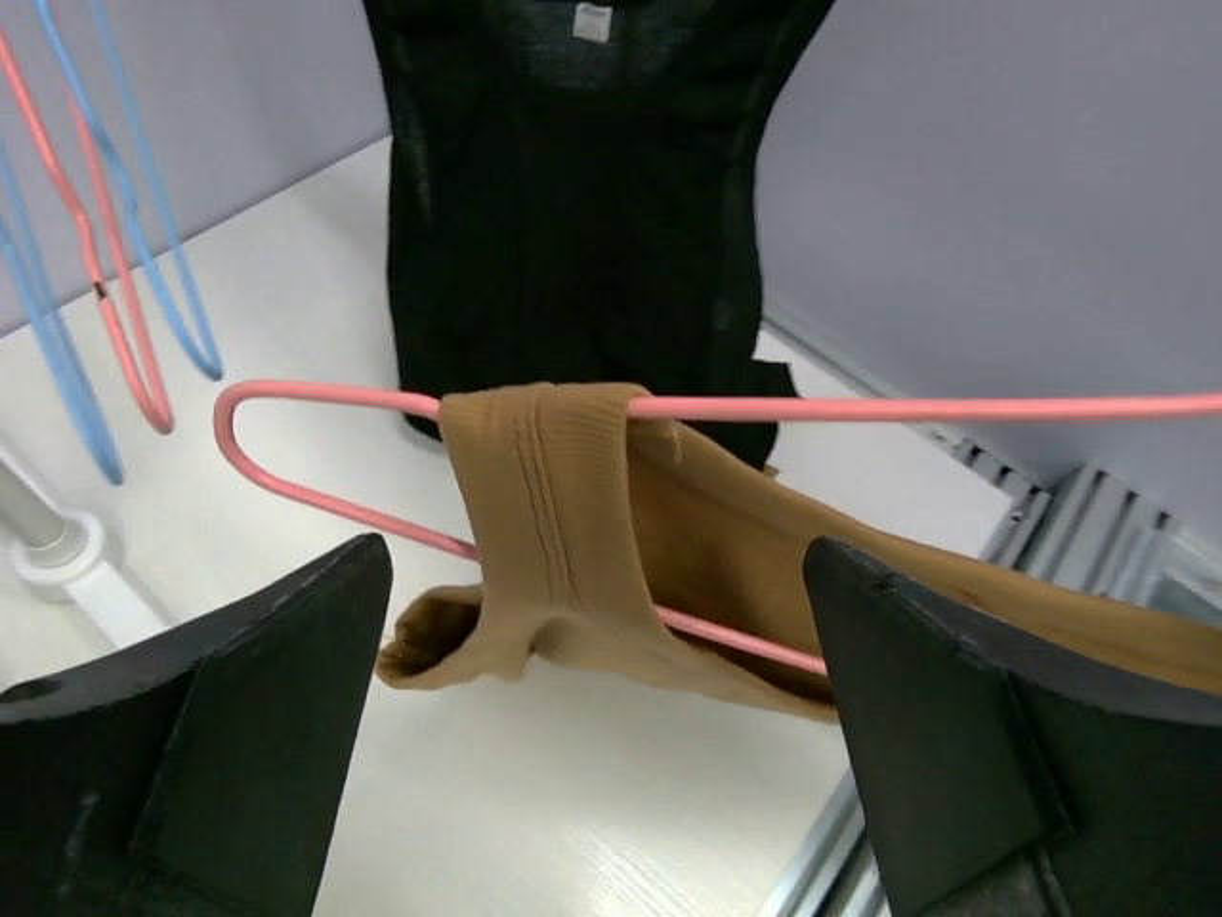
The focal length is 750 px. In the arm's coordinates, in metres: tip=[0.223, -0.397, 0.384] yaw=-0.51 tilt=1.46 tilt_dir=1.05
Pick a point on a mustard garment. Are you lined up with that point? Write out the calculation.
Mustard garment: at (587, 577)
Spot straight below the gripper: (528, 833)
Gap right in the picture ~ -0.002 m
Gap up in the picture ~ 0.008 m
Picture right, in the arm's axes = (cos(yaw), sin(yaw)) = (cos(-0.51), sin(-0.51)) = (0.873, -0.488)
Picture up, in the arm's axes = (-sin(yaw), cos(yaw)) = (0.488, 0.873)
Move = gap right * picture right + gap up * picture up = -0.002 * (0.873, -0.488) + 0.008 * (0.488, 0.873) = (0.002, 0.008) m
New position = tip + move = (0.223, -0.397) + (0.002, 0.008) = (0.225, -0.389) m
Distance to move = sqrt(0.002**2 + 0.008**2) = 0.008 m
Lined up (within 0.02 m)? 0.008 < 0.02, so yes
